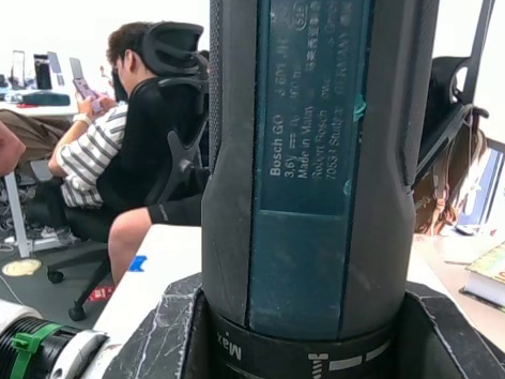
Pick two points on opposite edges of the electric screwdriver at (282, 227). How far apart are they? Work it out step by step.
Physical size ≈ 3.4 cm
Edge pixels: (203, 224), (411, 232)
Apparent size = √((411 - 203)² + (232 - 224)²) = 208 px
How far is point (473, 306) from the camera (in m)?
0.477
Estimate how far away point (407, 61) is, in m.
0.061
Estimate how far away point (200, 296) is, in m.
0.074
